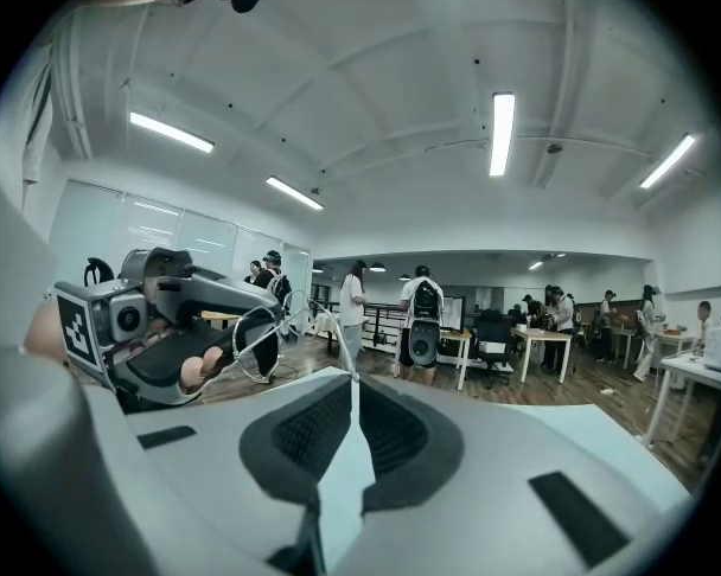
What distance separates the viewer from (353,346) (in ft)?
7.896

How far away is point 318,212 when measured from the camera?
4.940 m

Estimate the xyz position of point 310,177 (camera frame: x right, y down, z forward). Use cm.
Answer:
(-111.4, -249.1, 356.1)

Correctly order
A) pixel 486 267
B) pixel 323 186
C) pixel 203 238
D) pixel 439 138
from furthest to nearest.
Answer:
pixel 486 267
pixel 323 186
pixel 203 238
pixel 439 138

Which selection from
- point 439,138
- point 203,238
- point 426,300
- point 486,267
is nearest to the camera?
point 426,300

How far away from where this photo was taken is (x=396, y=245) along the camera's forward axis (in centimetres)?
371.8

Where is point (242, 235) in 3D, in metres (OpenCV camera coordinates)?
(-2.675, -1.209, 3.540)

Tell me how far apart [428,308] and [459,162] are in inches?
110.69

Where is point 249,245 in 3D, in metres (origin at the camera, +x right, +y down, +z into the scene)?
(-2.570, -0.986, 3.703)

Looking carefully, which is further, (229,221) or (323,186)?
(323,186)

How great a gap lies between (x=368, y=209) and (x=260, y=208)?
2.645 m

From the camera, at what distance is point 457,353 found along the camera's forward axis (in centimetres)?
292.0

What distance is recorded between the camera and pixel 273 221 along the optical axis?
4.107m

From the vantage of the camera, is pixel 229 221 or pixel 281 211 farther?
pixel 281 211

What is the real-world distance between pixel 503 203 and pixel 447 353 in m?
2.938

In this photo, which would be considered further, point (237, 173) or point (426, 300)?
point (237, 173)

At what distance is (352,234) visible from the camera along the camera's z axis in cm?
439.5

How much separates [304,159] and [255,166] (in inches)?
43.34

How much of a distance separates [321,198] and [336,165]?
127.0cm

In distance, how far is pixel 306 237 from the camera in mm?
4989

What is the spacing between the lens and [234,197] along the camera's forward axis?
324.1 centimetres

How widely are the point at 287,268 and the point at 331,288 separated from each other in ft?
7.008

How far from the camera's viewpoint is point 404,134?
2.357m
